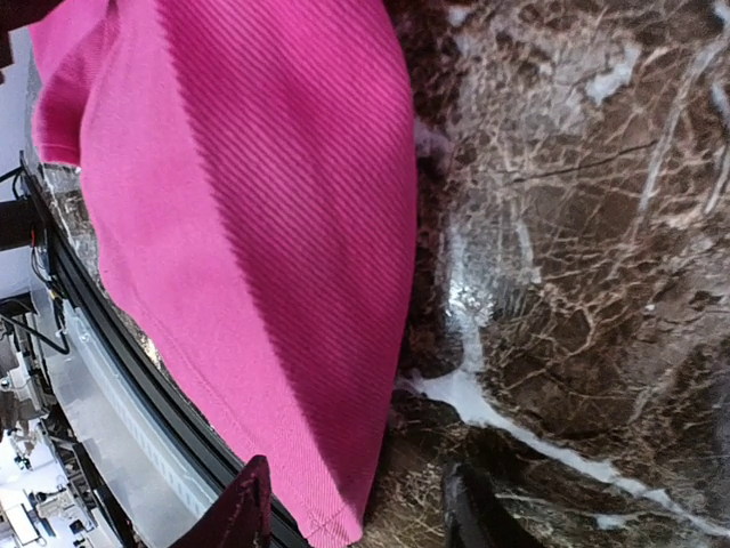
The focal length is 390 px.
* **point column 91, row 356 distance to camera:** 308 mm
* **the cloth at pixel column 251, row 228 depth (from camera):** 81 mm
* **closest between point column 566, row 69 and point column 355, row 394:** Point column 566, row 69
